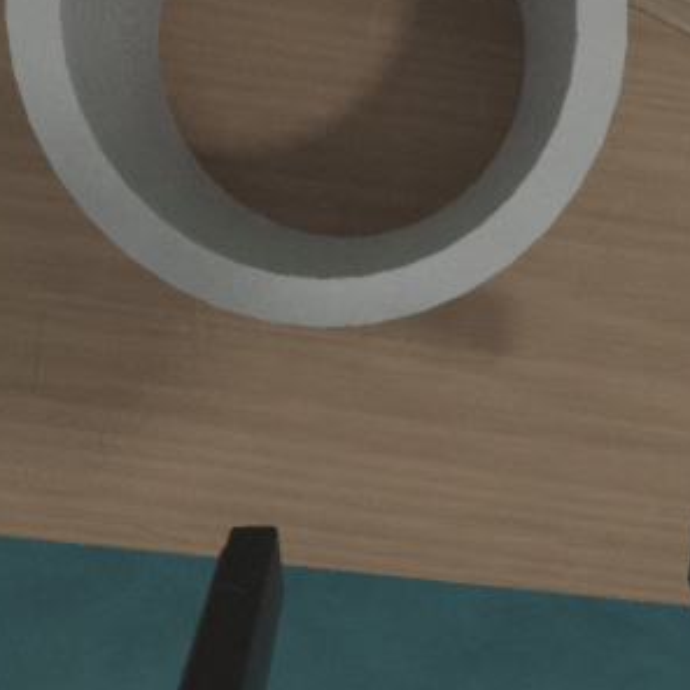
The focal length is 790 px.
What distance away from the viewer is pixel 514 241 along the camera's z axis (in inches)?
4.75

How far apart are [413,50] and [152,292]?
0.251ft

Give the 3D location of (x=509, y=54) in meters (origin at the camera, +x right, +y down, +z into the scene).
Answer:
(0.034, -0.061, 0.159)

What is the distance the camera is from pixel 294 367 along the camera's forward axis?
180 mm

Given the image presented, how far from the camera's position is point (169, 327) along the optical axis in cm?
18.0

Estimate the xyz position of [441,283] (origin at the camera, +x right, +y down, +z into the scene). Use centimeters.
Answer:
(1.5, -1.0, 12.3)

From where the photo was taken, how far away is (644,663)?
0.671 meters

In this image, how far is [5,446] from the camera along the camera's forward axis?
18.9cm

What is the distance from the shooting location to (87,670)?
0.618 meters

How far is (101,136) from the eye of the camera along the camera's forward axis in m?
0.124

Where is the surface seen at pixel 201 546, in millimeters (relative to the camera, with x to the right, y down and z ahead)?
(-32, 46, 193)

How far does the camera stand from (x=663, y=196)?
0.540 ft

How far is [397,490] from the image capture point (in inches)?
7.35
